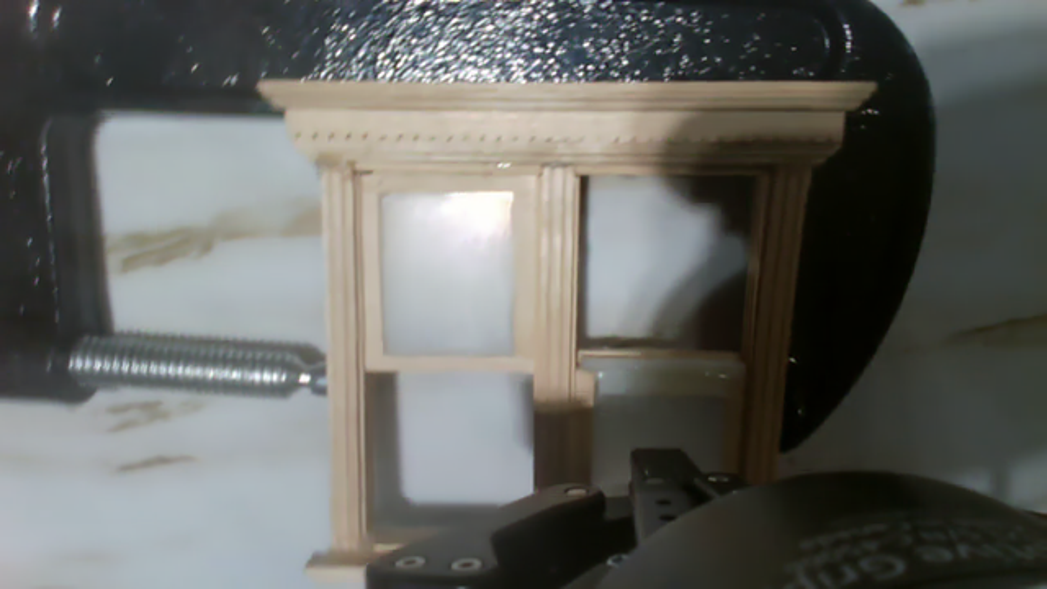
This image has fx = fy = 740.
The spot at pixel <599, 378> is 2.1 centimetres above the table.
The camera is 23.6 centimetres above the table.
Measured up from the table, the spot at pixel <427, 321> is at 1.9 centimetres.
